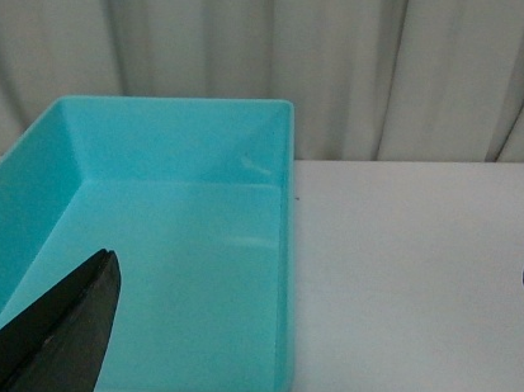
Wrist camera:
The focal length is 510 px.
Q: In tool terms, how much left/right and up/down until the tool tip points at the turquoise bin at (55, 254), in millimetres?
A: Left 206 millimeters, down 248 millimeters
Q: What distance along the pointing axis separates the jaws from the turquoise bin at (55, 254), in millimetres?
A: 275 millimeters
